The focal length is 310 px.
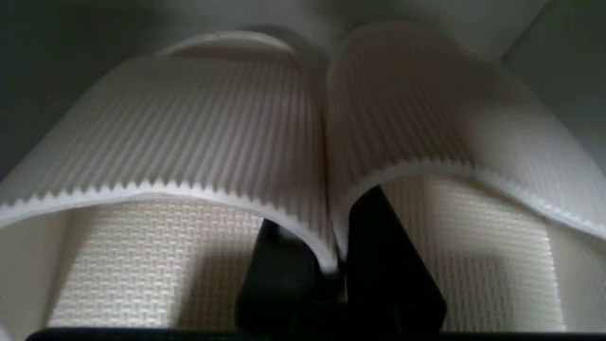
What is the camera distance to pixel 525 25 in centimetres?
20.3
